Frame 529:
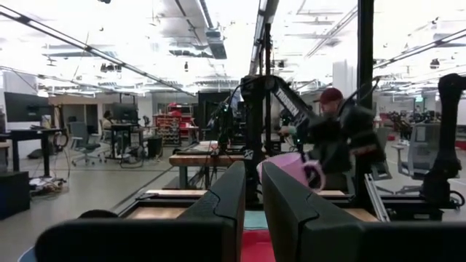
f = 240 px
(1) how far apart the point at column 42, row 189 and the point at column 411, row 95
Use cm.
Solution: 691 cm
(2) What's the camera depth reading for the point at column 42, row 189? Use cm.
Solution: Roughly 342 cm.
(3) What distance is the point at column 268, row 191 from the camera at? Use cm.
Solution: That's 9 cm.
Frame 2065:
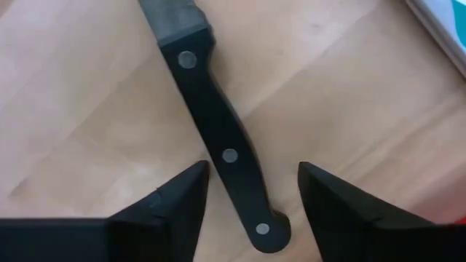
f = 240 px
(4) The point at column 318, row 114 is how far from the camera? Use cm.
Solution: The point at column 318, row 114 sits about 10 cm away.
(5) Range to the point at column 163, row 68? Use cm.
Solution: Depth: 9 cm.
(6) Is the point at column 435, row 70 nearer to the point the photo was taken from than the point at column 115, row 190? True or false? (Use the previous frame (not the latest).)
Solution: false
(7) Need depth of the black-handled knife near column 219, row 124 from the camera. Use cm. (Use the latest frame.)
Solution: Estimated at 9 cm.
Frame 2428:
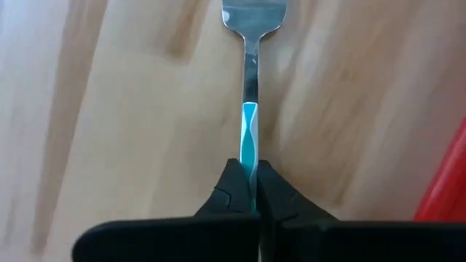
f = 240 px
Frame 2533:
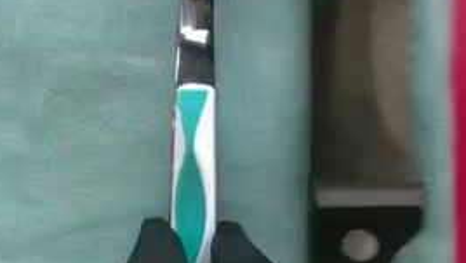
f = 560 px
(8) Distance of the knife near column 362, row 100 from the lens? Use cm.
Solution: 11 cm or so.
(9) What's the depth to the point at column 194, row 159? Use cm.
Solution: It's 10 cm away.
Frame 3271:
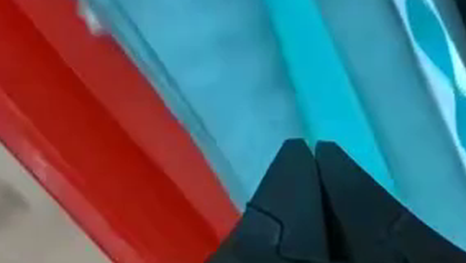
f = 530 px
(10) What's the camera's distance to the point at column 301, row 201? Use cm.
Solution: 8 cm, roughly.
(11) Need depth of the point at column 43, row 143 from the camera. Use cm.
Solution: The depth is 16 cm.
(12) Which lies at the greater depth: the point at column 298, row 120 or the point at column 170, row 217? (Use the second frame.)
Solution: That's the point at column 298, row 120.
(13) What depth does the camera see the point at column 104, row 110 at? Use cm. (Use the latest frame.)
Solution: Close to 17 cm.
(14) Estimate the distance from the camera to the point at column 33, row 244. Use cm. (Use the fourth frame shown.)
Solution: It's about 12 cm away.
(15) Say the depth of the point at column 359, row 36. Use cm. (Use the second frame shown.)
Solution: 9 cm from the camera.
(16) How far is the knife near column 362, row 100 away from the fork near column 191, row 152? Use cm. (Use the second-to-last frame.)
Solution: Roughly 3 cm in a straight line.
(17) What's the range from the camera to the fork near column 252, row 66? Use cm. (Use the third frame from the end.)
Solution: Roughly 11 cm.
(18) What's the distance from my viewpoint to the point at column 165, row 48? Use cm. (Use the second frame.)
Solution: About 8 cm.
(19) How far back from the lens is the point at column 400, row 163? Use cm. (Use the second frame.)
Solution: Estimated at 11 cm.
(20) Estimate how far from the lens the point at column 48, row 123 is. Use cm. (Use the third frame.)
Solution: The depth is 11 cm.
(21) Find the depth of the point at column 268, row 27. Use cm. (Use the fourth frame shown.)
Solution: Depth: 11 cm.
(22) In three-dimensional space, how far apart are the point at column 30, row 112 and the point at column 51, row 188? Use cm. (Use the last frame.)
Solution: Close to 2 cm.
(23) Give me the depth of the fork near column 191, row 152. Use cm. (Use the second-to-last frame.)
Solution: The camera is 10 cm from the fork near column 191, row 152.
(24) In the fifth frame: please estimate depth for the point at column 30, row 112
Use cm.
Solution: The point at column 30, row 112 sits about 16 cm away.
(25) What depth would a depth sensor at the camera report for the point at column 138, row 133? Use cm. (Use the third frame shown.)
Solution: Its depth is about 11 cm.
